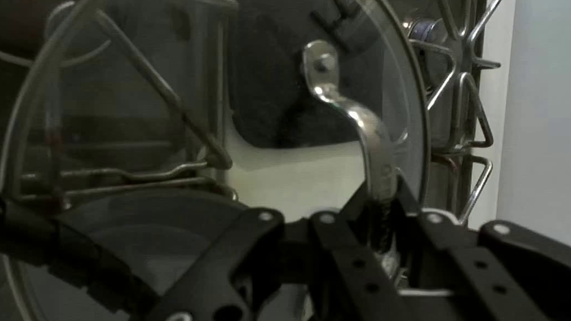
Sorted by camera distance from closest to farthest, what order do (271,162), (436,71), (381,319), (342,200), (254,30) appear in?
(381,319) → (254,30) → (271,162) → (342,200) → (436,71)

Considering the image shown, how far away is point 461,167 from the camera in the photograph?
0.496 metres

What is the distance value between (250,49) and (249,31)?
1.2 cm

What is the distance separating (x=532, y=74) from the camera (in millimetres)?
551

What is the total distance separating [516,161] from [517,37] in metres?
0.179

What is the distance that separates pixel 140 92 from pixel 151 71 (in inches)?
1.06

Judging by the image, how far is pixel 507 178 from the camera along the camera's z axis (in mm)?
580

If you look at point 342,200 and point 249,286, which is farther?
point 342,200

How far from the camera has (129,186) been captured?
252 mm

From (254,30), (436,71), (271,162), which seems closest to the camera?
(254,30)

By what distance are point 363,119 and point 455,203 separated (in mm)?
376

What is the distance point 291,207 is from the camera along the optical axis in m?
0.341

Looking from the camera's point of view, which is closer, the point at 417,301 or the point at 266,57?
the point at 417,301

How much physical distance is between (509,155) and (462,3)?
0.851 ft

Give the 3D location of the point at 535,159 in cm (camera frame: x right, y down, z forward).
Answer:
(35.2, -0.2, 55.3)

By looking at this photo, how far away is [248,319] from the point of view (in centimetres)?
8.7

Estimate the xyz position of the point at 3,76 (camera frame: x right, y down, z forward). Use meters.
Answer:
(-0.143, -0.043, 0.213)

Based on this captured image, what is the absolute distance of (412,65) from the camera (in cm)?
21.0

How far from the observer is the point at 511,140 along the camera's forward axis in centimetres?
57.3

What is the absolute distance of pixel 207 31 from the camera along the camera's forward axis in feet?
0.901

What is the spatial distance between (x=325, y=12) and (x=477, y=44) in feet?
0.923

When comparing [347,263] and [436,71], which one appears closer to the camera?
[347,263]

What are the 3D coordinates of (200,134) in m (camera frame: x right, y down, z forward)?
(-0.052, -0.016, 0.253)
